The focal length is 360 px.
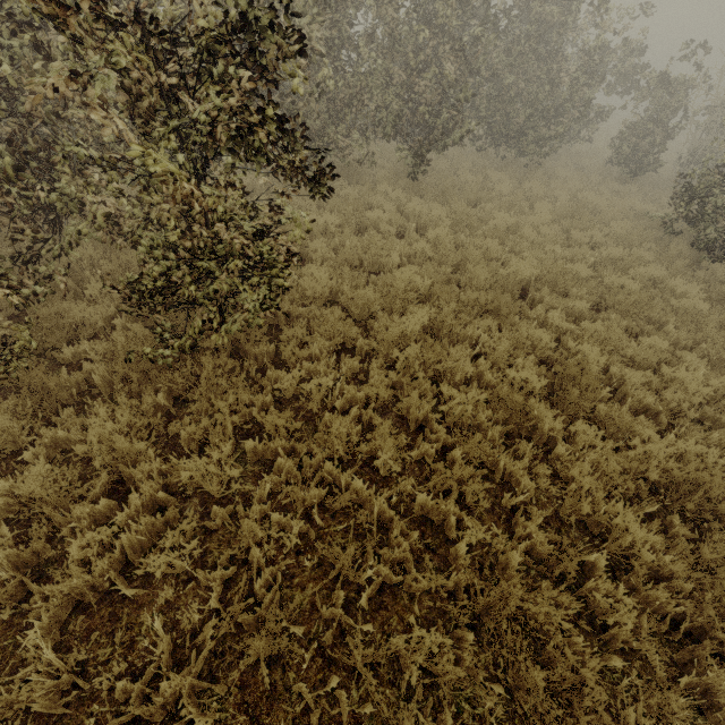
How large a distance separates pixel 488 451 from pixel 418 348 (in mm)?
1574

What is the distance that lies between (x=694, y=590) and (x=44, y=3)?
22.0 ft

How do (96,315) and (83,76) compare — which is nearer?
(83,76)

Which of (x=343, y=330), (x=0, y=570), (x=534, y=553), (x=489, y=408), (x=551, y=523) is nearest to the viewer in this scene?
(x=0, y=570)

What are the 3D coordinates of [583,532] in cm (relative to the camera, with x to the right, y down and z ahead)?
(242, 186, 396)

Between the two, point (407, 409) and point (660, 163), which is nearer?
point (407, 409)

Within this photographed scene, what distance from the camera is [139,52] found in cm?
237

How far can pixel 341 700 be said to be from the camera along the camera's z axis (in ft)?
8.75

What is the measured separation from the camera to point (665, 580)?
11.7 feet

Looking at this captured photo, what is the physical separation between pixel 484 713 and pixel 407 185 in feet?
37.6

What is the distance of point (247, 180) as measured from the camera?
29.7ft

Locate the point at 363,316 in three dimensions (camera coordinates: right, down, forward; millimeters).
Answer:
(10, -776, 6133)

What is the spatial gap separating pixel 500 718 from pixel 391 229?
311 inches

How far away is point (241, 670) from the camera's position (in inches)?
106

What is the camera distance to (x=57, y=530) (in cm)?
329

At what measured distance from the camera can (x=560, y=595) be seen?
3293 millimetres

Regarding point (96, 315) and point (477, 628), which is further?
point (96, 315)

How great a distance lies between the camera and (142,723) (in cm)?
251

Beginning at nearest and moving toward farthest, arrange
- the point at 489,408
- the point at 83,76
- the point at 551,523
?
the point at 83,76 < the point at 551,523 < the point at 489,408

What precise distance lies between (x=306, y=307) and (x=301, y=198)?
15.6 feet

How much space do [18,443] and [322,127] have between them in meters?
9.48

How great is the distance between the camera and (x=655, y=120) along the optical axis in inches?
557

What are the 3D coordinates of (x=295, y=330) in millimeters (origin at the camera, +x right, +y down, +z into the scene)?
(-1024, -491, 5508)
